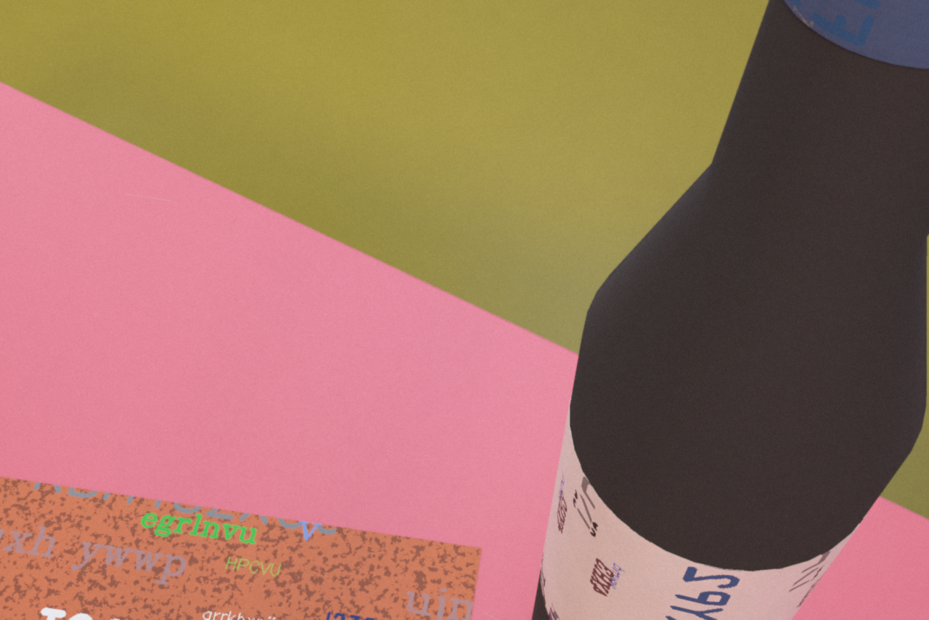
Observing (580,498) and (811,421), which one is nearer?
(811,421)

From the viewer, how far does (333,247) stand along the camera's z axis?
1.241 ft

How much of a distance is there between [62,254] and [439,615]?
193mm

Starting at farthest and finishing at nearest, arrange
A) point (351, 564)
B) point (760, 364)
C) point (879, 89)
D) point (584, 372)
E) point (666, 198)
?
point (666, 198) → point (351, 564) → point (584, 372) → point (760, 364) → point (879, 89)

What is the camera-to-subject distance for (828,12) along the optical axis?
11.3 cm

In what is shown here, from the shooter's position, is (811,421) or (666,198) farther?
(666,198)

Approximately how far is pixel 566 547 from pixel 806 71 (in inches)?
5.02

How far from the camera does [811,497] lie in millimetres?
162

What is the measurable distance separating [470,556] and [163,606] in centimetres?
8.9

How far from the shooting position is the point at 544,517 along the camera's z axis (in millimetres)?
313

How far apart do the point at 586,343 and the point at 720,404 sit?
32 millimetres

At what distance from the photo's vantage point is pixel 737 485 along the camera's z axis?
16.2cm

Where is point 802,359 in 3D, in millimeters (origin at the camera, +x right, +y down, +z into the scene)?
(48, 7, 148)

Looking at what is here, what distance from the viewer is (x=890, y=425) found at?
16.0 cm

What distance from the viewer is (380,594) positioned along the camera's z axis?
0.297 m

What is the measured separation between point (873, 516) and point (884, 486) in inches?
6.17

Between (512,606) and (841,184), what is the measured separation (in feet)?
0.653

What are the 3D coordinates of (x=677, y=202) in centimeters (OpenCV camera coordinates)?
(3.4, -1.7, 16.5)

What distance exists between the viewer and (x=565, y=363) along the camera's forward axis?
1.142ft

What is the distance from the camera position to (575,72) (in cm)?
141.1

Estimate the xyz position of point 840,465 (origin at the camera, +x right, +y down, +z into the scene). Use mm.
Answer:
(58, 24, 160)

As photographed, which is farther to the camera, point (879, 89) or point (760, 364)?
point (760, 364)

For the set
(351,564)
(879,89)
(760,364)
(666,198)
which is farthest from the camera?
(666,198)
